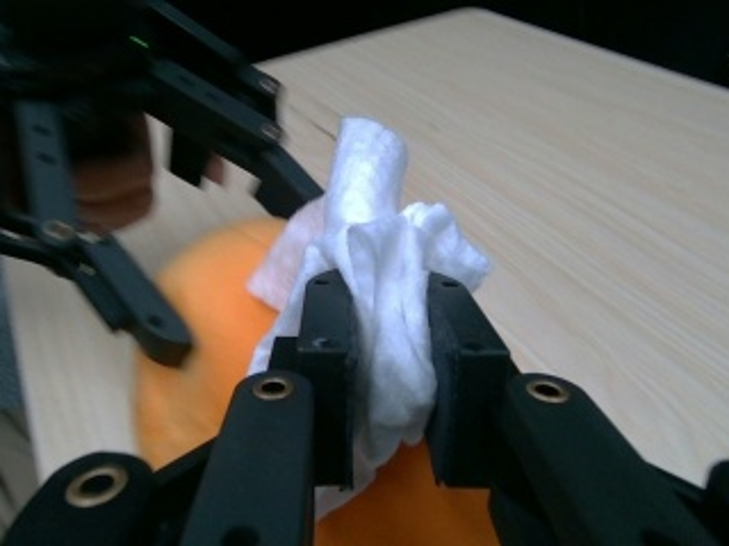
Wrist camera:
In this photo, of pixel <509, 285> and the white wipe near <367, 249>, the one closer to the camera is the white wipe near <367, 249>.
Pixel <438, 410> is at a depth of 8.0cm.
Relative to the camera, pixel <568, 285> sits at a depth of 29.2cm.
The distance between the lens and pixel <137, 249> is 31.7cm.
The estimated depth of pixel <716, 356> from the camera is 25.5cm.
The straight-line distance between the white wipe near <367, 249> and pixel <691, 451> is 20.5cm.
